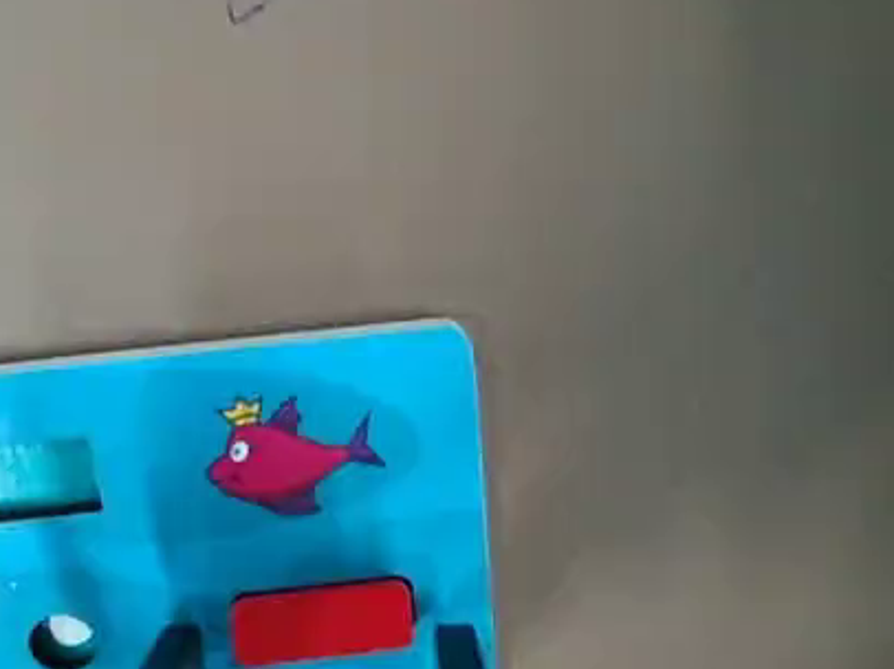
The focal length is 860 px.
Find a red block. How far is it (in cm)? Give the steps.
Pixel: (371, 615)
Edge pixels: (231, 632), (412, 612)
Size in pixels = √((412 − 231)² + (632 − 612)²) = 182 px
Physical size ≈ 3.4 cm
Distance from the camera = focal length × physical size / size in pixels = 860 × 3.4 / 182 = 16.1 cm
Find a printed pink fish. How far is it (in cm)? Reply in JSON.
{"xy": [271, 467], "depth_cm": 15.4}
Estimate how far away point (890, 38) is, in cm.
14.3
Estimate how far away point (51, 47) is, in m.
0.136
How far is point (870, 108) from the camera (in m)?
0.146
